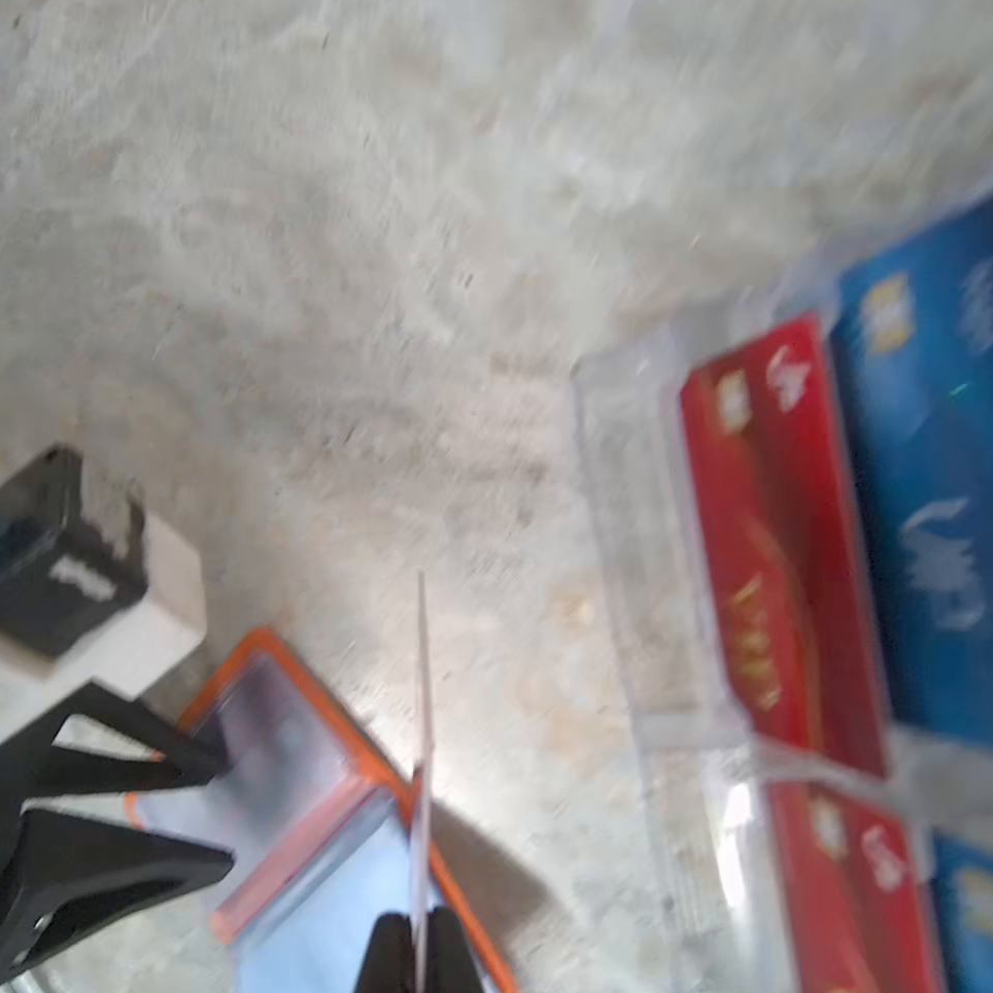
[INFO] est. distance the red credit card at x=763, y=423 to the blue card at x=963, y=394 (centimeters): 4
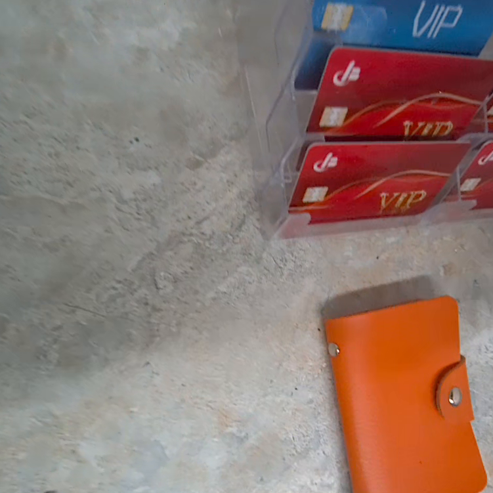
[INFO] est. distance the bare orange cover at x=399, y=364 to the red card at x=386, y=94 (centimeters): 12
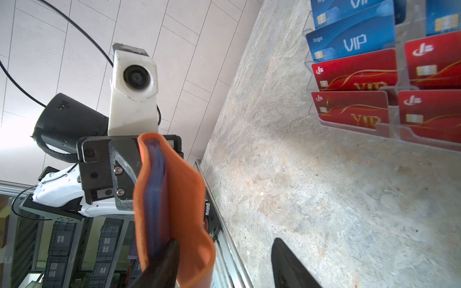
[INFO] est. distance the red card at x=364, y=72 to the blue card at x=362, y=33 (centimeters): 3
